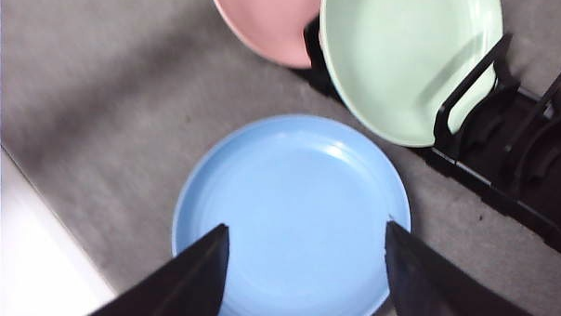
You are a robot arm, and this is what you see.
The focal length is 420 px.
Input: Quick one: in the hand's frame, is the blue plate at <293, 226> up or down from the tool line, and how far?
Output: down: 135 mm
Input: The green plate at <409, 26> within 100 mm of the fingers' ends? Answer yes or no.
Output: no
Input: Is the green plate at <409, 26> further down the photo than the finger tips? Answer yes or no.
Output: no
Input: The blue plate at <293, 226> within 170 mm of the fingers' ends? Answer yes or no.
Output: no
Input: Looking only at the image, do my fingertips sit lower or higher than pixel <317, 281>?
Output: higher
